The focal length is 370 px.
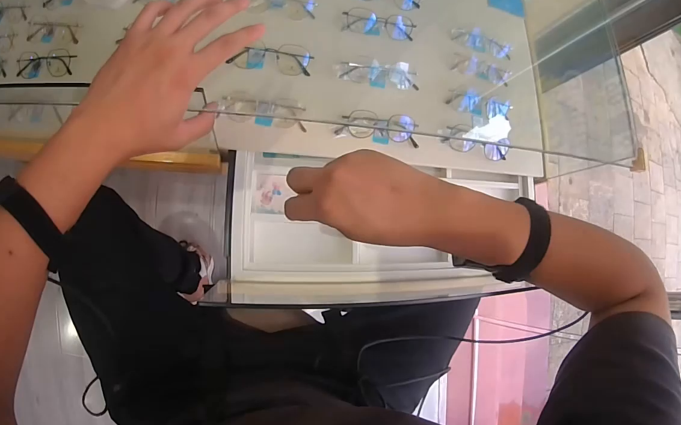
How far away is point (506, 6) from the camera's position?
652 mm

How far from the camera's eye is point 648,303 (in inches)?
10.27

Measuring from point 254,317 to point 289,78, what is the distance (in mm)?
376

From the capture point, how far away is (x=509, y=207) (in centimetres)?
29.5

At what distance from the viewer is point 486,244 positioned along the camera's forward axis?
295mm

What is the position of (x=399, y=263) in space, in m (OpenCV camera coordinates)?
(0.090, 0.080, 0.567)

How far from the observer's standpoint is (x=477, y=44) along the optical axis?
620 millimetres

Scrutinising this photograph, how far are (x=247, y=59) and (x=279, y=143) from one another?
140 mm

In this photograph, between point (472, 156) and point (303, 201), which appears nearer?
point (303, 201)

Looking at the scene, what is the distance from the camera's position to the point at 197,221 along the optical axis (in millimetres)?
1105

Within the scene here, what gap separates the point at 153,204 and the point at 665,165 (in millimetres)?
3566

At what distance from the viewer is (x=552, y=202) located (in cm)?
187.2

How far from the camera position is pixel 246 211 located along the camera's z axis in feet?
1.702

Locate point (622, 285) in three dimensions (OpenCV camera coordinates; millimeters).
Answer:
(260, 76, 269)

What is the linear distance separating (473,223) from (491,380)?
129.0 cm

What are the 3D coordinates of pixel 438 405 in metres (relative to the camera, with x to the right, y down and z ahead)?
(0.340, 0.741, 1.230)

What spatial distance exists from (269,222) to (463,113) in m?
0.371

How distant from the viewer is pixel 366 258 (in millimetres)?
571

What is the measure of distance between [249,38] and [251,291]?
34.2cm

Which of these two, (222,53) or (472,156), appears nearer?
(222,53)
